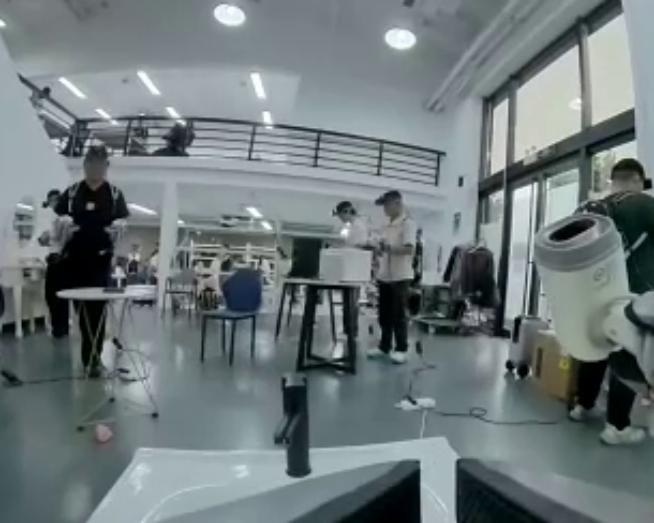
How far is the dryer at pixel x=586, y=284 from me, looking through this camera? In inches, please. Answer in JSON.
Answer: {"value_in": 7.1}
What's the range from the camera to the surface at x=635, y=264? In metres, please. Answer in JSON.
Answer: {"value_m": 1.122}
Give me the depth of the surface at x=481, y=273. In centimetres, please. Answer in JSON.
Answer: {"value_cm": 433.4}
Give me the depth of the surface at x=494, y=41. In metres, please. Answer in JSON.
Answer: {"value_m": 4.129}
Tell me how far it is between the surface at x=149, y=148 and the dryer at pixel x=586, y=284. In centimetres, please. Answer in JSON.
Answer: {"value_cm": 758.6}
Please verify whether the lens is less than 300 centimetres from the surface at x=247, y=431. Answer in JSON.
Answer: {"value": true}
